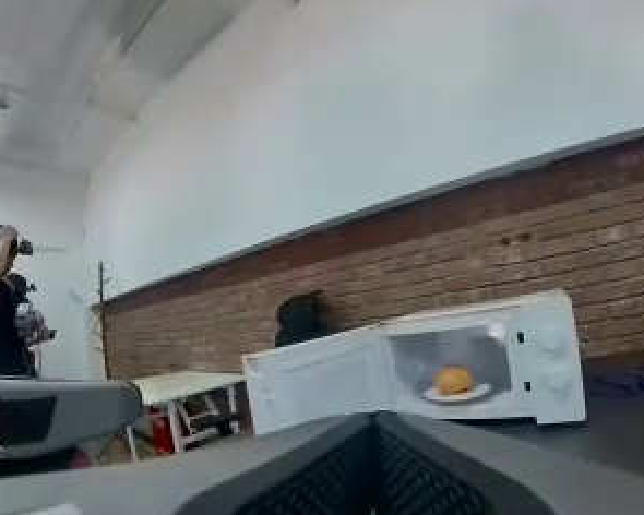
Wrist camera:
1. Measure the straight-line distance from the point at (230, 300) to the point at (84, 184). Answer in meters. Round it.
Around 3.77m.
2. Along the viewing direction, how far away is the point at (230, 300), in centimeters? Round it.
Around 205cm.
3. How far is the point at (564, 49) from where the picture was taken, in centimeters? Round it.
Around 79cm.
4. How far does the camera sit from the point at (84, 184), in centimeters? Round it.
Around 423cm.
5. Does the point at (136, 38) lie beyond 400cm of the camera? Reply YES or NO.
NO.
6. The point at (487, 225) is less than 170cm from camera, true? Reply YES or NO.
YES.
